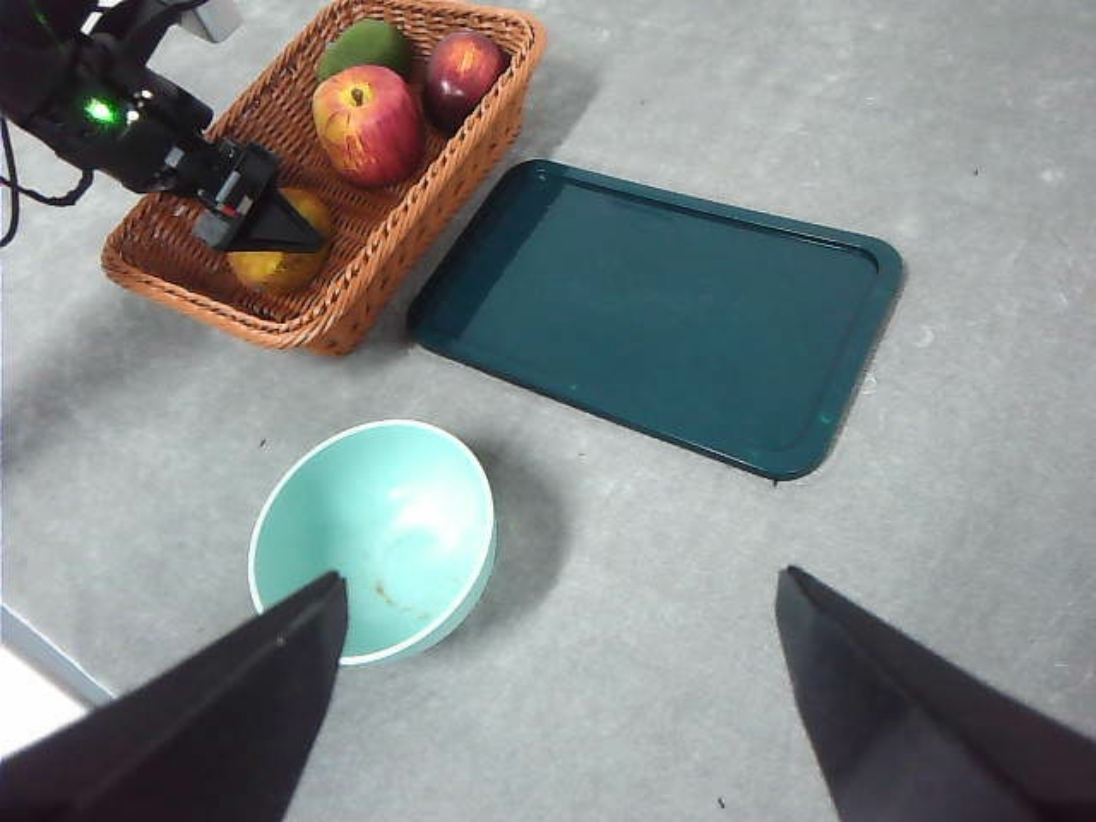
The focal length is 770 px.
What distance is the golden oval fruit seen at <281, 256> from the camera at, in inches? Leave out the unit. 19.1
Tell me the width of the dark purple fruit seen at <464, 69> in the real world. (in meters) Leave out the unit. 0.060
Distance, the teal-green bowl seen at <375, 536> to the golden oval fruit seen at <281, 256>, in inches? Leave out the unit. 7.6
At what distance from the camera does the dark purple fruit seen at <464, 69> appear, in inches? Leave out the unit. 19.8
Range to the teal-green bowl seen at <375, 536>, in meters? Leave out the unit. 0.420
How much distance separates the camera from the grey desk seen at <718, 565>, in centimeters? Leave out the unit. 37.8
